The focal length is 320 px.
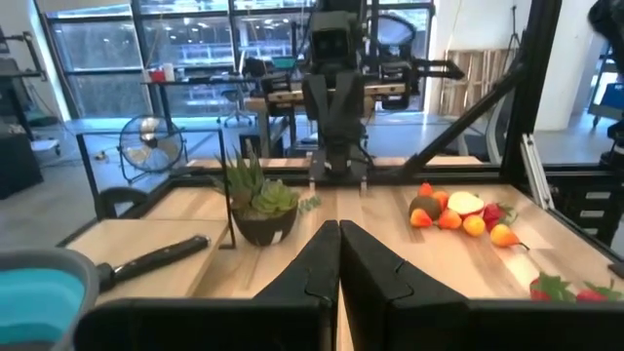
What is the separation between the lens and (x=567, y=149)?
10.276 ft

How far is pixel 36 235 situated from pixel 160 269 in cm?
243.2

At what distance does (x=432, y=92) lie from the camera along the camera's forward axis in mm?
3852

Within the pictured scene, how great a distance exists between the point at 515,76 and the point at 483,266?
0.38 metres

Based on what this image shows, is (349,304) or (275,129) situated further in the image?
(275,129)

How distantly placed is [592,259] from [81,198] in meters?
3.17

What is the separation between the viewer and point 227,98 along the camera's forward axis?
3699mm

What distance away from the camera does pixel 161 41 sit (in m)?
3.79

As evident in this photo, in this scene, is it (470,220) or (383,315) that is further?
(470,220)

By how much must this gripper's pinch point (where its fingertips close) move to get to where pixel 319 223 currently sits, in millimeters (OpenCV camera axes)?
(-1, 58, 429)

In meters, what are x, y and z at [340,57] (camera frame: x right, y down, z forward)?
(0.032, -0.147, 0.382)

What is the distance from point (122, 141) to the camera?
2.85 metres

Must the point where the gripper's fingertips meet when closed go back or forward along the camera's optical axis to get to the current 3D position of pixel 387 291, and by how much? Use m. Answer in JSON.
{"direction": "back", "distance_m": 0.049}

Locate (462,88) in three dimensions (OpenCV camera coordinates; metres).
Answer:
(1.813, -1.102, 3.829)

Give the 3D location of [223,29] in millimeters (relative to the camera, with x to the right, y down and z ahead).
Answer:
(-1066, -1761, 3713)

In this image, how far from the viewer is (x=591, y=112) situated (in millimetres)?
3536

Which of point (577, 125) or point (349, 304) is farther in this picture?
point (577, 125)

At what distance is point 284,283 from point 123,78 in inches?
186.84

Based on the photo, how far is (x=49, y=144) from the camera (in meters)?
3.38

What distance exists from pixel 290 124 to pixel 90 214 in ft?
5.66

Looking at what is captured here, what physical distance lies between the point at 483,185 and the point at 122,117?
15.210 feet

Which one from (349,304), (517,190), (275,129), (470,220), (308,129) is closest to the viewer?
(349,304)

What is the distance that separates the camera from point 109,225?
461 mm

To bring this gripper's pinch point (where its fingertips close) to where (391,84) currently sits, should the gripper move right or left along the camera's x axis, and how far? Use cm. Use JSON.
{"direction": "right", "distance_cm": 8.3}

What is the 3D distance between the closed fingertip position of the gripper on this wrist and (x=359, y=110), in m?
0.30

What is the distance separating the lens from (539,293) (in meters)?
0.35

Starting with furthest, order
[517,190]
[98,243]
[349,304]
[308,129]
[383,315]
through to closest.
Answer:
1. [308,129]
2. [517,190]
3. [98,243]
4. [349,304]
5. [383,315]
